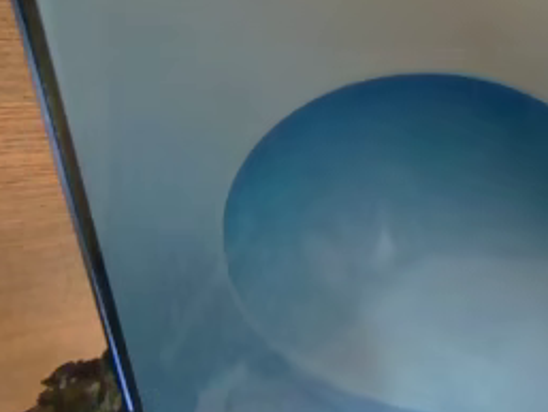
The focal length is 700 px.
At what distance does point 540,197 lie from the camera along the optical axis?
0.07 m

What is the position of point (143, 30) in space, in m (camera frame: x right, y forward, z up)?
(-0.011, 0.066, 0.016)

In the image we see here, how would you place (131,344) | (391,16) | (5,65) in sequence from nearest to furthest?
1. (391,16)
2. (131,344)
3. (5,65)

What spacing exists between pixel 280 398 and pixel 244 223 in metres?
0.03

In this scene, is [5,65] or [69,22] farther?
[5,65]

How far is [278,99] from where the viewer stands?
0.07 m

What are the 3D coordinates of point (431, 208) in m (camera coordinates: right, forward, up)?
(0.016, 0.070, 0.000)

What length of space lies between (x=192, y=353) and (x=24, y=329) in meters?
0.20

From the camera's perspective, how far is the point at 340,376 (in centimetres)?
8.3

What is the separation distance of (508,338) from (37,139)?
16.2 cm

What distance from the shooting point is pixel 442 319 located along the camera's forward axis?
76 millimetres

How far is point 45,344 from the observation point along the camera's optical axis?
27.7cm

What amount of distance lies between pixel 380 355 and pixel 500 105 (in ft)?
0.11

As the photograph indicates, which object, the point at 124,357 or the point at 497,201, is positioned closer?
the point at 497,201

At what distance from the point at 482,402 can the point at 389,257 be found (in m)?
0.02

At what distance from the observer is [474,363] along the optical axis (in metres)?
0.08

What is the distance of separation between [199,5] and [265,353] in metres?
0.04

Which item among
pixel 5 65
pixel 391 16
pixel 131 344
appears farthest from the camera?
pixel 5 65

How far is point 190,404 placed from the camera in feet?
0.29

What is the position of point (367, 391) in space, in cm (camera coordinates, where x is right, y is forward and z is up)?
(1.1, 8.4, -2.2)

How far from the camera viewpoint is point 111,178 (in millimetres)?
74

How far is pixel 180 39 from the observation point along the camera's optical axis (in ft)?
0.22

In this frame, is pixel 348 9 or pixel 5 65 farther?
pixel 5 65
